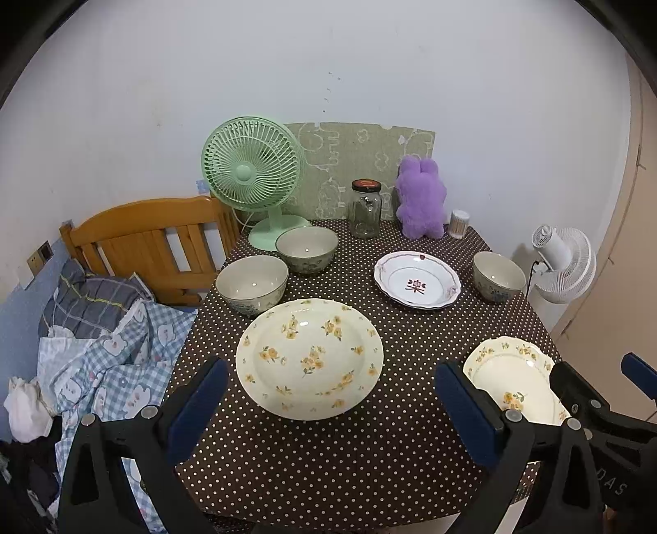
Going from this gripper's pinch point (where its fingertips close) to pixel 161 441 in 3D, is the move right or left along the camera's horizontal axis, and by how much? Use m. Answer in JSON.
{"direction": "left", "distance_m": 0.052}

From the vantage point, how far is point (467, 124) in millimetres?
523

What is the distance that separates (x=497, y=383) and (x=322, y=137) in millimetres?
659

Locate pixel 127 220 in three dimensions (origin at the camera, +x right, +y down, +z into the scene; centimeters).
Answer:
(-72.2, -23.2, 65.6)

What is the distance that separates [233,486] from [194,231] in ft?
2.367

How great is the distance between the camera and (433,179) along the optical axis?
58.1cm

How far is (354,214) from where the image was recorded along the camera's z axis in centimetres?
59.6

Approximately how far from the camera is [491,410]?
0.219 feet

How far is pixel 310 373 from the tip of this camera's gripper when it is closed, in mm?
229

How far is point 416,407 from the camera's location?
0.300 metres

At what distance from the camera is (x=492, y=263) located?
465 millimetres

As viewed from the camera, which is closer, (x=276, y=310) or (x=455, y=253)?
(x=276, y=310)

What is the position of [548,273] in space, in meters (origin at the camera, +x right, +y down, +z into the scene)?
(0.751, -0.043, 0.631)

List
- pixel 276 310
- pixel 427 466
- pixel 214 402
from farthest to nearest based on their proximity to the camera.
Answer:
1. pixel 276 310
2. pixel 427 466
3. pixel 214 402

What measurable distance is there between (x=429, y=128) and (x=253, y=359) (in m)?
0.681

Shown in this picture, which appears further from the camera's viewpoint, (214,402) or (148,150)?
(148,150)

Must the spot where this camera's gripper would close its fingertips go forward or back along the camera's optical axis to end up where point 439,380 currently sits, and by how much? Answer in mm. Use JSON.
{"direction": "back", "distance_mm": 30}

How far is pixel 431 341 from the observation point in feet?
1.264

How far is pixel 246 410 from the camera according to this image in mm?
298

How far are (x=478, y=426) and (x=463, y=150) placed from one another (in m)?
0.748

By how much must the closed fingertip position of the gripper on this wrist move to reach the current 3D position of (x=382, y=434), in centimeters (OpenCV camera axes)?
(6.5, 15.2, 14.4)

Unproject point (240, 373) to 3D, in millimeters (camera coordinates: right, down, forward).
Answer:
(-121, 117, 308)

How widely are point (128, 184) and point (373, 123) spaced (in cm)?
79.4

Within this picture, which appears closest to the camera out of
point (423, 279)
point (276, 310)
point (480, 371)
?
point (480, 371)

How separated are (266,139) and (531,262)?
1065mm

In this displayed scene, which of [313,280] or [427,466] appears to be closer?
[427,466]

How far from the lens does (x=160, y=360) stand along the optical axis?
0.663 meters
